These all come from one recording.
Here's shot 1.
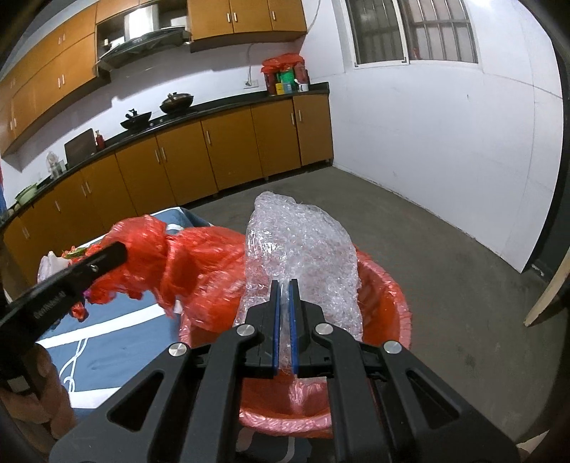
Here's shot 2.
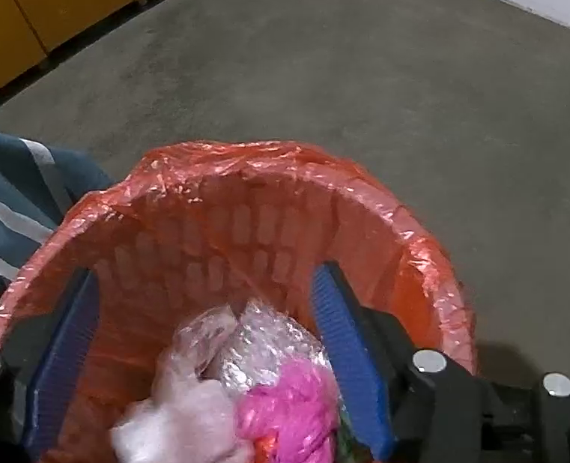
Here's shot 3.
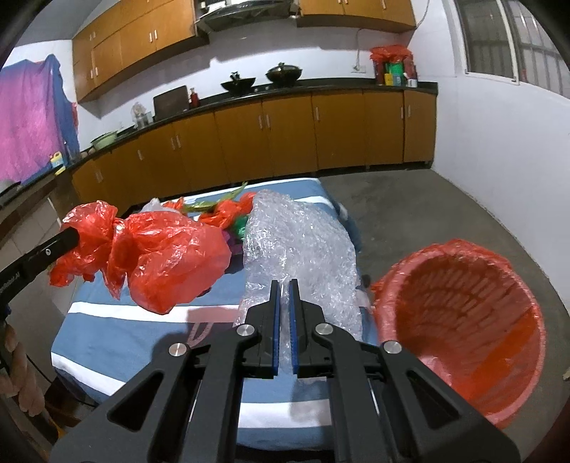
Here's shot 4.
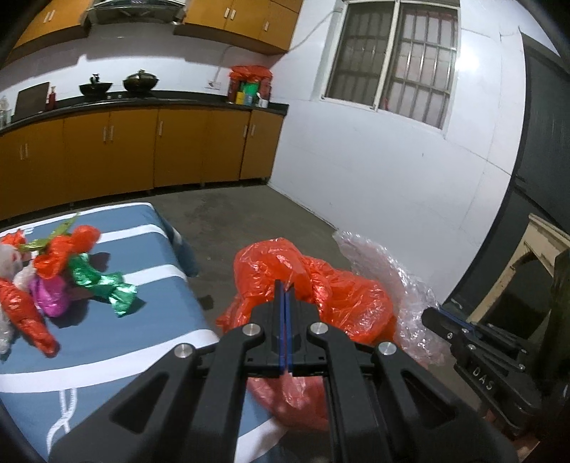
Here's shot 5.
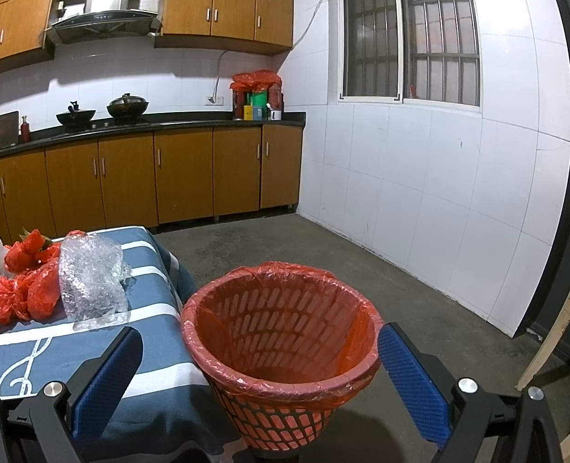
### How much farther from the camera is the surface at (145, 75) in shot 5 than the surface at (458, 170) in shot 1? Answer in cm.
95 centimeters.

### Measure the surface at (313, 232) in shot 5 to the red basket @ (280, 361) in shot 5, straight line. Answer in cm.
159 centimeters.

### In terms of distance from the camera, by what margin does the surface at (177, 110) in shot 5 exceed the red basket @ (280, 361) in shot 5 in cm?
160 centimeters.

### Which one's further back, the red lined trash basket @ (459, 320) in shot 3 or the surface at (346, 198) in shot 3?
The surface at (346, 198) in shot 3.

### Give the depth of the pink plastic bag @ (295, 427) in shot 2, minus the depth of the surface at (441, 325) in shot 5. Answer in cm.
-80 centimeters.

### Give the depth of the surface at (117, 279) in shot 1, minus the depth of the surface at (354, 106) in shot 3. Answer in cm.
-132 centimeters.

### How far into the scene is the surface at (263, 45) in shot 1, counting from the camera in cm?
172 centimeters.

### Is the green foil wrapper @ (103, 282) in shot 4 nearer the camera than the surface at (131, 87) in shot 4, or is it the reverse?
The green foil wrapper @ (103, 282) in shot 4.

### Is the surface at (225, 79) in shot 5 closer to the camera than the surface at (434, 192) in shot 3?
No.

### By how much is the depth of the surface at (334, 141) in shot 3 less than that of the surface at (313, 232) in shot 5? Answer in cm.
45 centimeters.

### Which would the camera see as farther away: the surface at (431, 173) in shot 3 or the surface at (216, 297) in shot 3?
The surface at (431, 173) in shot 3.

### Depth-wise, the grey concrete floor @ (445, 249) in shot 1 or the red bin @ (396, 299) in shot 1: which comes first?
The red bin.

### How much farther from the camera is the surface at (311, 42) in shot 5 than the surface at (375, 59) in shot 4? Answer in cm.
61 centimeters.

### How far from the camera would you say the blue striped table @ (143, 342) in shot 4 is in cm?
19 centimeters.

